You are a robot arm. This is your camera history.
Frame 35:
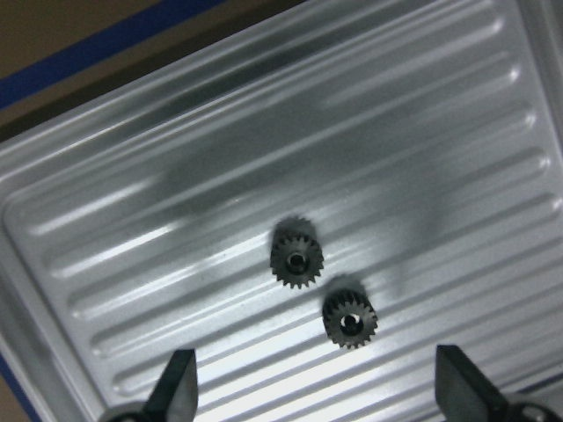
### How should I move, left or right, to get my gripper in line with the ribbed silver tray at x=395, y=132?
Right

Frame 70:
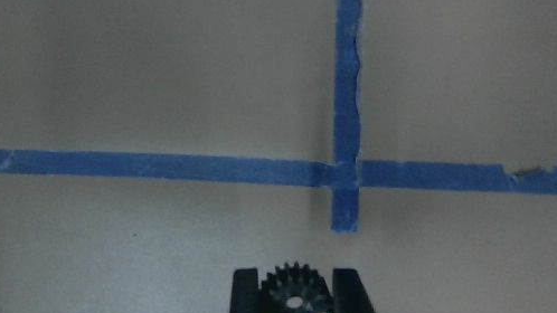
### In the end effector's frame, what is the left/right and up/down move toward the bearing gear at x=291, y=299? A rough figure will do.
2 mm to the left, 2 mm up

